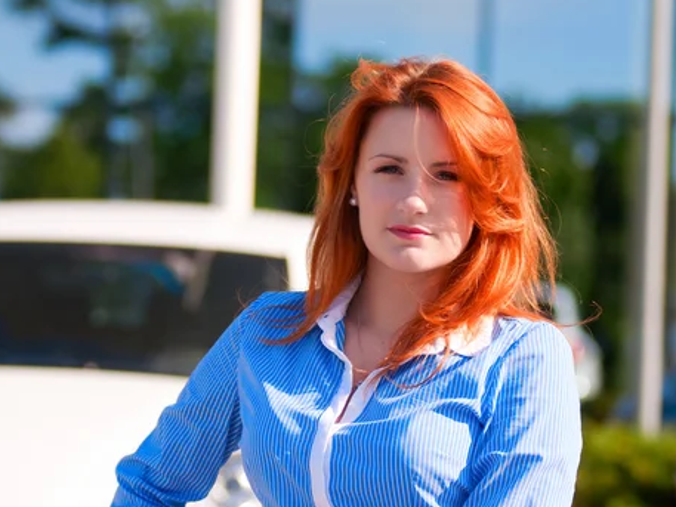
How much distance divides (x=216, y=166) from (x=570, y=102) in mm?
7251

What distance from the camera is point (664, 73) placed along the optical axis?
44.7ft

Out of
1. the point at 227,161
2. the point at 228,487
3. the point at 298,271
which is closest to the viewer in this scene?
the point at 228,487

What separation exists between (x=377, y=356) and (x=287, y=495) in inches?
10.5

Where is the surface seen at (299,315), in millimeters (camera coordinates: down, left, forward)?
(92, 57, 3305)

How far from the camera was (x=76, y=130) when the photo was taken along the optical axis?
20676 millimetres

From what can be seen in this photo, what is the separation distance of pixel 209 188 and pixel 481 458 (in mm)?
17221

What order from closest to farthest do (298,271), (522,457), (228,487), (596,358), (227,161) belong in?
(522,457) < (228,487) < (298,271) < (227,161) < (596,358)

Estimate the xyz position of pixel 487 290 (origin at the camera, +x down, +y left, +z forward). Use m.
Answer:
(0.05, -0.21, 3.12)

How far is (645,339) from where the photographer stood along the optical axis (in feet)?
44.5

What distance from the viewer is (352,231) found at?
3.41 m

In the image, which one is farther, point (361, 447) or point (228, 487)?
point (228, 487)

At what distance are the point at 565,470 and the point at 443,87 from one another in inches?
22.6

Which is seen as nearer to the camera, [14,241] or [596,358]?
[14,241]

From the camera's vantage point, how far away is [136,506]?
3.30 m

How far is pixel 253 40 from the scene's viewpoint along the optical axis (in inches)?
489

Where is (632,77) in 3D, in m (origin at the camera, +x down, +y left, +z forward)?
(-1.48, -2.48, 18.86)

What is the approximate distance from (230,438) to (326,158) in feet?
1.48

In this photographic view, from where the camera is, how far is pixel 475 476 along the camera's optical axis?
2880mm

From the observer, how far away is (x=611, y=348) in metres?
18.9

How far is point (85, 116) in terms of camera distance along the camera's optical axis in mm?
20726

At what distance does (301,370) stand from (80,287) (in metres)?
4.29

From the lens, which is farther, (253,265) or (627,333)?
(627,333)
